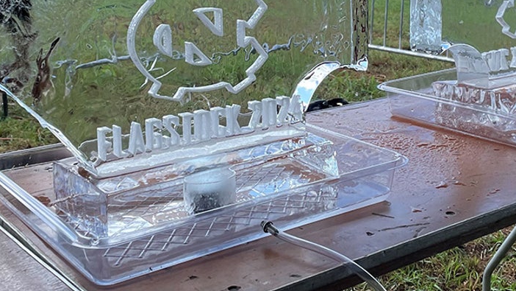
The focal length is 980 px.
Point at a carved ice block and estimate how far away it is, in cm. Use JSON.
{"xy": [121, 29], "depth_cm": 196.5}
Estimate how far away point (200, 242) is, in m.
1.894
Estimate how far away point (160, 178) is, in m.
2.004
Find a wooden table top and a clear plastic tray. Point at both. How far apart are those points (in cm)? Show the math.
Wooden table top: pixel (393, 227), depth ~ 201.0 cm
Clear plastic tray: pixel (172, 211), depth ~ 196.8 cm
Offset across the image ~ 45.3 cm
Depth offset = 201.0 - 196.8 = 4.2 cm
Distance = sqrt(offset across the image**2 + depth offset**2) = sqrt(45.3**2 + 4.2**2) = 45.5 cm
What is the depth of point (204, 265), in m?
1.846
